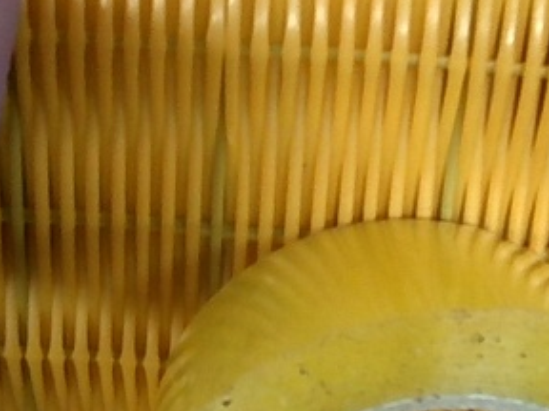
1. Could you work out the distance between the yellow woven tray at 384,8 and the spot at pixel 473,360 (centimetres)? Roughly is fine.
Close to 7cm.
